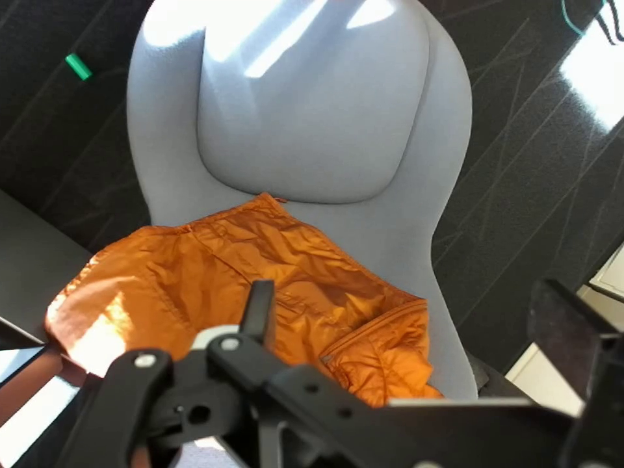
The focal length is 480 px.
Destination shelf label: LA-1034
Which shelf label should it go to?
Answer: LA-1034
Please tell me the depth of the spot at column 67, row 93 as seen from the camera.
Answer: ~47.5 inches
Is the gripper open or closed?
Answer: It looks open.
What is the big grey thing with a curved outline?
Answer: It is a grey chair.
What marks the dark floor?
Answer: The dark floor has thin, lighter streaky lines across it.
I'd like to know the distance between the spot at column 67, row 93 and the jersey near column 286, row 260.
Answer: ~30.0 inches
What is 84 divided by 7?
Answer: 12
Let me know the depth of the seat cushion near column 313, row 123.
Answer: ~35.5 inches
